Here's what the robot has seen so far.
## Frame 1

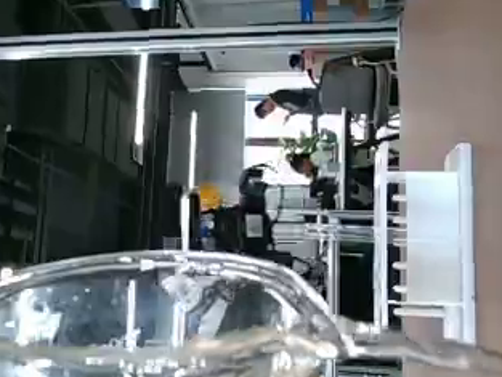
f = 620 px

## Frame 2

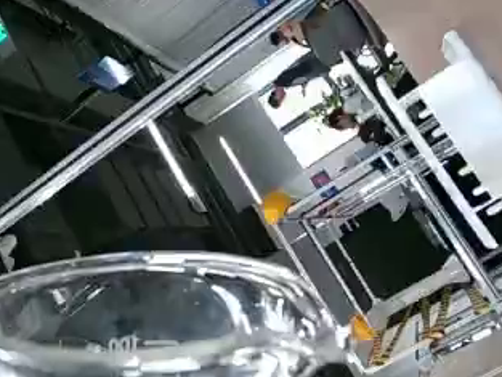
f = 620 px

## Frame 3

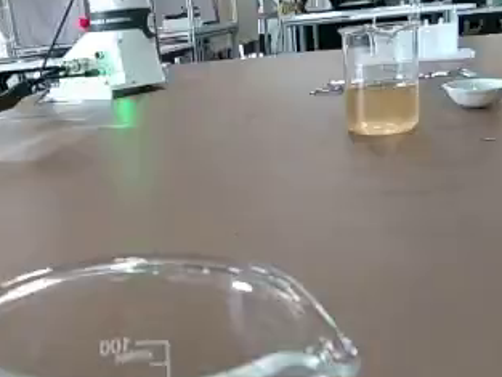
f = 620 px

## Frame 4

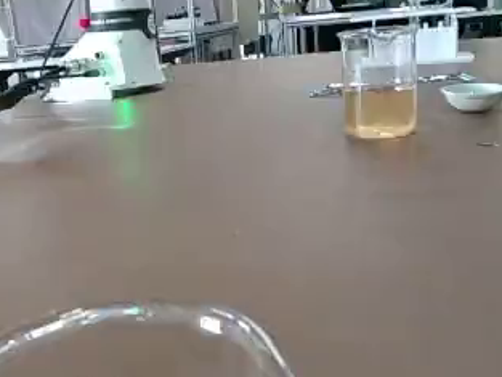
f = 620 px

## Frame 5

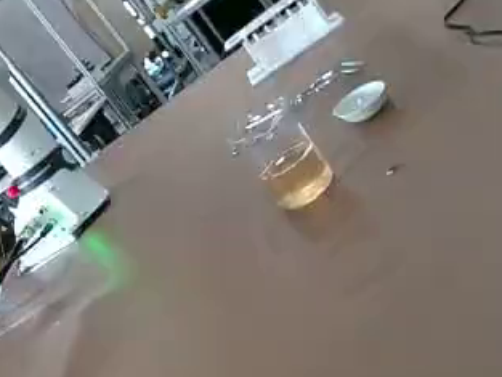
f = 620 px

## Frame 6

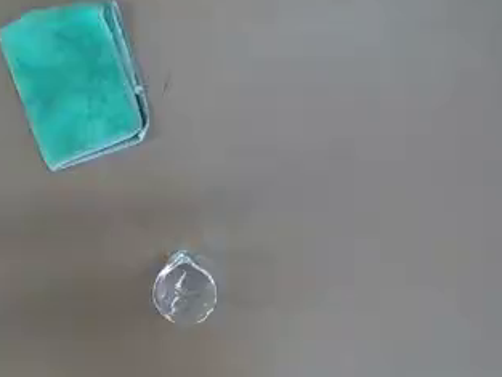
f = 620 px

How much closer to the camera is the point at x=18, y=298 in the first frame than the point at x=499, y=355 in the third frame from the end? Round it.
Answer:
11 centimeters
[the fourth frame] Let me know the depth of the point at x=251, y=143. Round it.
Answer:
~63 centimeters
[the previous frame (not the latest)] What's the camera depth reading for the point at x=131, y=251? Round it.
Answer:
~89 centimeters
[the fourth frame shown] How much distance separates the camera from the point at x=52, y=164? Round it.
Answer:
~61 centimeters
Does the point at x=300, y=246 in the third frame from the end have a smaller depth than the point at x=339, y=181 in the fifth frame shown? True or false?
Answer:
true
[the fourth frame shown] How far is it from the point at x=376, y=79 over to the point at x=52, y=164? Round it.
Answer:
~32 centimeters
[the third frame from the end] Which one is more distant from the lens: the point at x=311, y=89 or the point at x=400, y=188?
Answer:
the point at x=311, y=89
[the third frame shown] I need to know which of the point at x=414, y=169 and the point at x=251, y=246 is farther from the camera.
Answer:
the point at x=414, y=169
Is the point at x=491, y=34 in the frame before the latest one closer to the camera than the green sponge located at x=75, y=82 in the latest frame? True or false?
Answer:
false
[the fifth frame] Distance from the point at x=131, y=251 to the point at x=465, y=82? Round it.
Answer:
~50 centimeters
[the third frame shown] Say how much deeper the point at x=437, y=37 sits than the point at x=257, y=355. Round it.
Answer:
~104 centimeters
